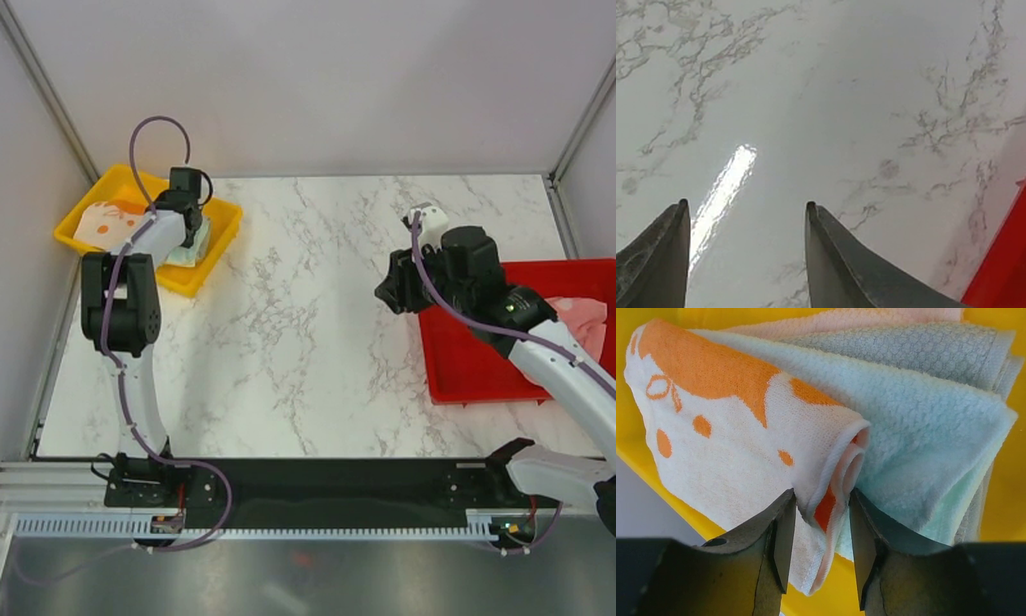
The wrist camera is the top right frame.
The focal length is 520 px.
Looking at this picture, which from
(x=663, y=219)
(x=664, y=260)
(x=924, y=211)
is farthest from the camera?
(x=924, y=211)

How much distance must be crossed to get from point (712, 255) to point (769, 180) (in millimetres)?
68

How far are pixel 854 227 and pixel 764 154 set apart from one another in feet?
0.270

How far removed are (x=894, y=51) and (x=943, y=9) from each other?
4.4 cm

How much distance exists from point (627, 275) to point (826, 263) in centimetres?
4.1

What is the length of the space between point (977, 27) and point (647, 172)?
0.260 metres

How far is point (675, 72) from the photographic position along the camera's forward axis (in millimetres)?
395

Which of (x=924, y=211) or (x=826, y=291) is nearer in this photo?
(x=826, y=291)

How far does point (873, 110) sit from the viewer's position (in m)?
0.372

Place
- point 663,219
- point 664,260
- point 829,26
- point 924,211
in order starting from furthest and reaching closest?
point 829,26 → point 924,211 → point 663,219 → point 664,260

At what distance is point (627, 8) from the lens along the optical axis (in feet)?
1.338

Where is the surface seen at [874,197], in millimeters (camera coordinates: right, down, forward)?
(36, 30, 364)

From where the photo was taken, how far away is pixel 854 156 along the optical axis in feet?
1.212

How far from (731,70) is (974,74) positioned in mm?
173

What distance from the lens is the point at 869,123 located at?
0.371 metres

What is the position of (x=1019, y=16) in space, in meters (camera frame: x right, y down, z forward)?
(0.132, -0.093, 0.369)

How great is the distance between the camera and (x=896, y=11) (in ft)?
1.247

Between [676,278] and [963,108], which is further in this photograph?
[963,108]

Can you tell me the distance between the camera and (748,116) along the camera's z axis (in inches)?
15.07

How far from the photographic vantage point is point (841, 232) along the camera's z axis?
120 mm

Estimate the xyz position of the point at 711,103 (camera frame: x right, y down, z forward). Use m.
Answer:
(-0.084, -0.038, 0.388)

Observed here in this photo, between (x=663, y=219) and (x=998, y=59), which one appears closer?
(x=663, y=219)

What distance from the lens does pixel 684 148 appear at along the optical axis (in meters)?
0.385
